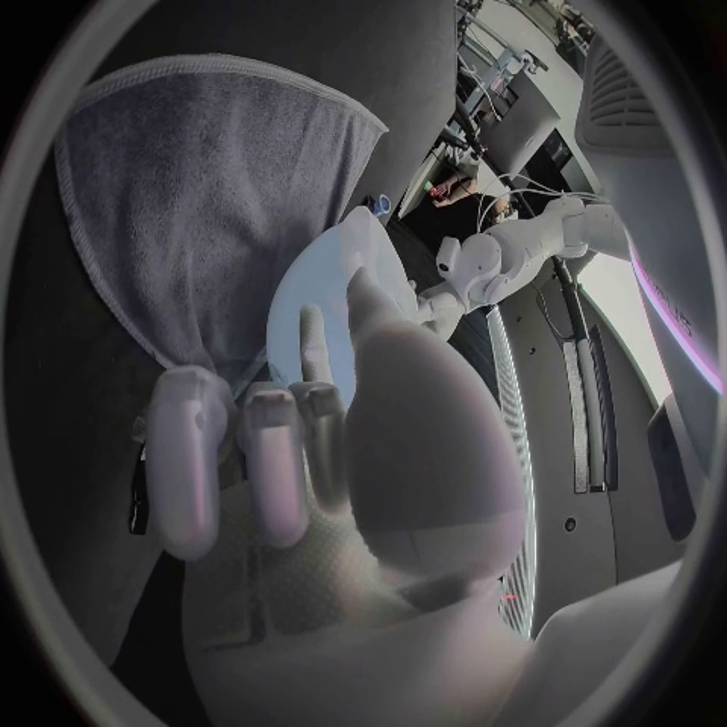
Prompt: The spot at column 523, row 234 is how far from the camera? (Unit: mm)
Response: 282

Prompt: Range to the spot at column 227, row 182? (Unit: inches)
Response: 3.1

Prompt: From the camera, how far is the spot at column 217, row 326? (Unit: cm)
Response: 14.9

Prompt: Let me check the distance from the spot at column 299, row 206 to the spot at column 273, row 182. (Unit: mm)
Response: 48

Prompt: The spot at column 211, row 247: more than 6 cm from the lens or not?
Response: Yes

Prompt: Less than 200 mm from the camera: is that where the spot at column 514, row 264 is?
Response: No

